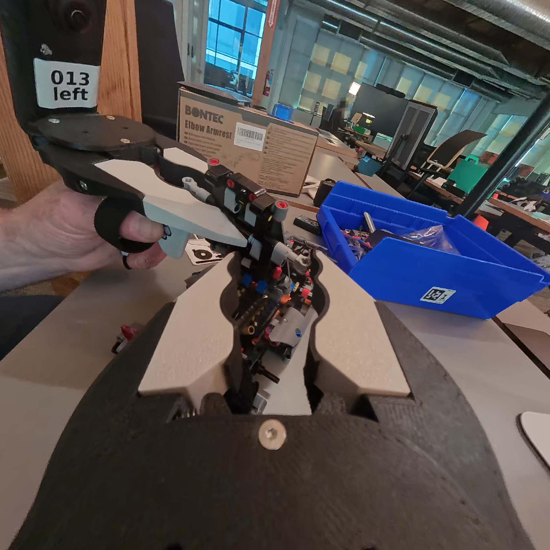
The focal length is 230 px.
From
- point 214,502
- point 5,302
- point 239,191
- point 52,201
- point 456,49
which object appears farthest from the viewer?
point 456,49

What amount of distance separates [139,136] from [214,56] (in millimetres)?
6624

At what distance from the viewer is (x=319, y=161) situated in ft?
3.611

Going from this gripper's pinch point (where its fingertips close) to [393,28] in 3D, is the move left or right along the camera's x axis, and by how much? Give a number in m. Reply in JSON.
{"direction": "right", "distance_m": 2.430}

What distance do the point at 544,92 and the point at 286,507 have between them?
27.591ft

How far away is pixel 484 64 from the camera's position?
484.4cm

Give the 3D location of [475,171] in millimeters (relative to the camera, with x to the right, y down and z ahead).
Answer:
(2069, -1071, 2379)

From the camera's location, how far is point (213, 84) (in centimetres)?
486.5

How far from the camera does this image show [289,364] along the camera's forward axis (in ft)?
0.723

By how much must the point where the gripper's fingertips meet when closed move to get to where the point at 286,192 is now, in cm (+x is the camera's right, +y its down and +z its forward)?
(2.7, -18.6, 41.2)

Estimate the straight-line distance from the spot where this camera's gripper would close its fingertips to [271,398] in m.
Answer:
0.124

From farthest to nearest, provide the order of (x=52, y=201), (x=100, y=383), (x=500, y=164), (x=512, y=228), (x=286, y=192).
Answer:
(x=512, y=228) > (x=500, y=164) > (x=286, y=192) > (x=52, y=201) > (x=100, y=383)

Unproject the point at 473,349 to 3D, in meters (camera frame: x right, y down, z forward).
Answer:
(0.270, 0.102, 0.313)

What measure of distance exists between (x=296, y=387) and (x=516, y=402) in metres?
0.265

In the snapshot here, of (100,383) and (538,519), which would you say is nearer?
(100,383)

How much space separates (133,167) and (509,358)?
0.488 meters

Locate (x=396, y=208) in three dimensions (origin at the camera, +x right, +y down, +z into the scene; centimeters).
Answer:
(24.3, -13.2, 46.1)

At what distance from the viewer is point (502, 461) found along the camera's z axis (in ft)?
0.666

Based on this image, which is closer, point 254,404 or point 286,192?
point 254,404

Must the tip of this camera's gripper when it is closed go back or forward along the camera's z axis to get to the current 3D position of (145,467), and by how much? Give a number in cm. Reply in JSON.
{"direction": "back", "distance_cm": 10.8}

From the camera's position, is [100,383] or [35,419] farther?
[35,419]

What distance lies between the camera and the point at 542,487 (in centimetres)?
19.5

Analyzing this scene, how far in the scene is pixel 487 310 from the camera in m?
0.364

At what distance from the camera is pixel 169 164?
0.170 metres

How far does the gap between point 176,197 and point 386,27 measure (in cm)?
725.7

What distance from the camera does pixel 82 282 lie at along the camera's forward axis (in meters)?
0.230

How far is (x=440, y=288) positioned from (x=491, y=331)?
0.128m
